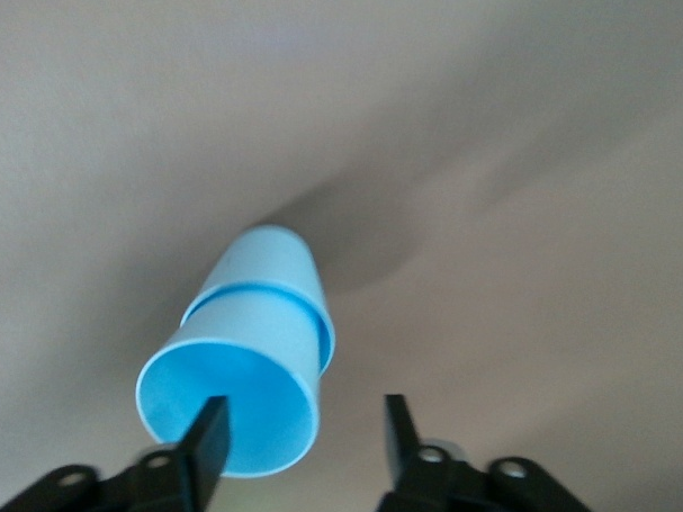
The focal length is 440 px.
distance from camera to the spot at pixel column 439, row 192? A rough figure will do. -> It's about 0.27 m away.
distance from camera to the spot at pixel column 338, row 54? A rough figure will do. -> It's about 0.23 m away.
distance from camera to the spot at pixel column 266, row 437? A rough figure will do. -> It's about 0.19 m away.
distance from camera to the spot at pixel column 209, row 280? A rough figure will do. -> It's about 0.22 m away.
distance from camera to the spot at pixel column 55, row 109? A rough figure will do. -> It's about 0.23 m away.
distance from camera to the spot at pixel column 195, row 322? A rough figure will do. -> It's about 0.17 m away.
